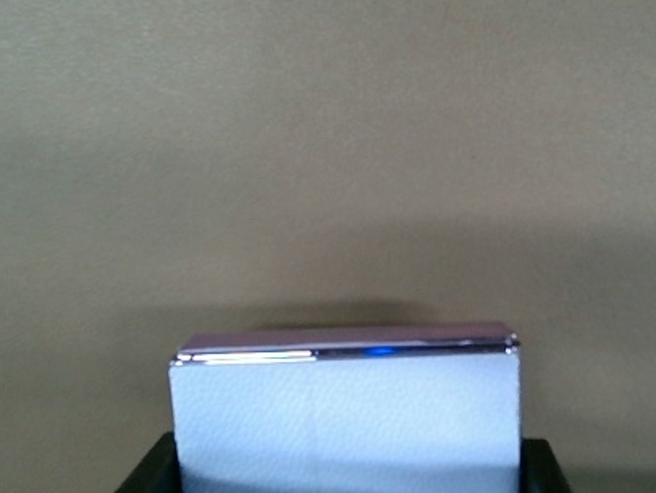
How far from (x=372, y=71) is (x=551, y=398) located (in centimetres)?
10.2

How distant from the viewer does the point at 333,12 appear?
0.160m

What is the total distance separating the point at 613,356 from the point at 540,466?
0.174 ft

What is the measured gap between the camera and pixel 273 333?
14.6 cm

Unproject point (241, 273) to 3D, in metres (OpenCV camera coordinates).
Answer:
(-0.023, 0.007, 0.174)

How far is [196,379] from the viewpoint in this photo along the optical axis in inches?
5.37

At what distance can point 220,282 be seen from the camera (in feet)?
0.572

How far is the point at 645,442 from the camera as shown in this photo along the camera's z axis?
17.0 centimetres

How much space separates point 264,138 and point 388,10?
0.152 ft

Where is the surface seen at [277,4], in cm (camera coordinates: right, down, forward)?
(-1.3, -6.2, 16.1)

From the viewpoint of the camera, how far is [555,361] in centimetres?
16.9

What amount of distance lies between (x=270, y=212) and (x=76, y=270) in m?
0.055

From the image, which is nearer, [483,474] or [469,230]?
[483,474]

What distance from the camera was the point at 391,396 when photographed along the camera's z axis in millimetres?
129

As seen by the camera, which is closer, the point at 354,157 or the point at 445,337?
the point at 445,337

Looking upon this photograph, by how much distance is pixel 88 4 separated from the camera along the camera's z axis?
167 mm

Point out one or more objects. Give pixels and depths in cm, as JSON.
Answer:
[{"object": "phone", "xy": [348, 456], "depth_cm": 13.3}]
